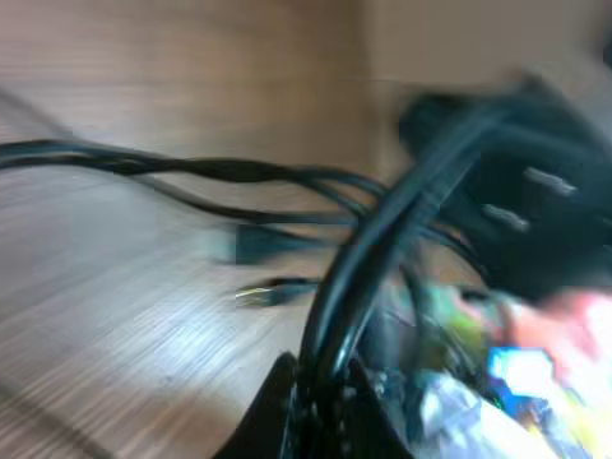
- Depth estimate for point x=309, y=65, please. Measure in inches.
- Close to 23.7 in.
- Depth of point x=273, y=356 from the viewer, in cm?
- Approximately 53.6 cm.
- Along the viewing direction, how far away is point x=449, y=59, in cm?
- Maybe 73.3 cm.
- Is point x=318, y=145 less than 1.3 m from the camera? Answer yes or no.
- yes
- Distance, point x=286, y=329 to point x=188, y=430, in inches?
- My estimate is 7.7 in.
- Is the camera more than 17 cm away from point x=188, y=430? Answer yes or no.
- yes
